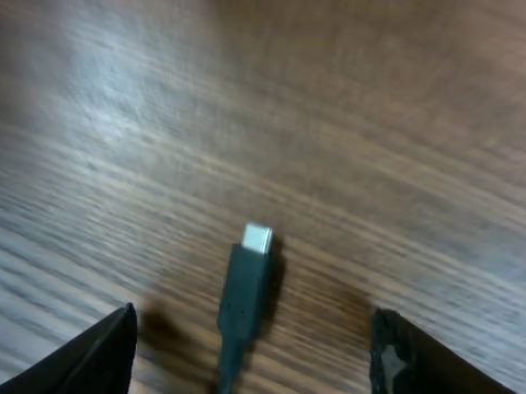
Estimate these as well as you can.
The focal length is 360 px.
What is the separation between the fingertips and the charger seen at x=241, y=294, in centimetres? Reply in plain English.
The Euclidean distance from the gripper fingertips to the charger seen at x=241, y=294 is 1.0 cm.
